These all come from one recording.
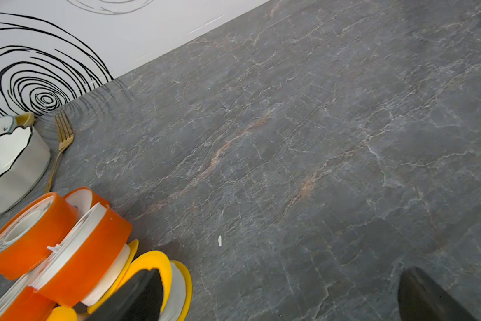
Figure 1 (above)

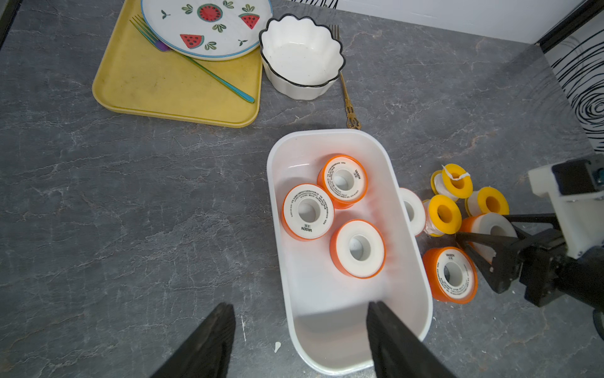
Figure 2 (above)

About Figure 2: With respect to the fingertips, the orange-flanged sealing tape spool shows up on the right side of the frame.
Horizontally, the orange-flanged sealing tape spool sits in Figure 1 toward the left.
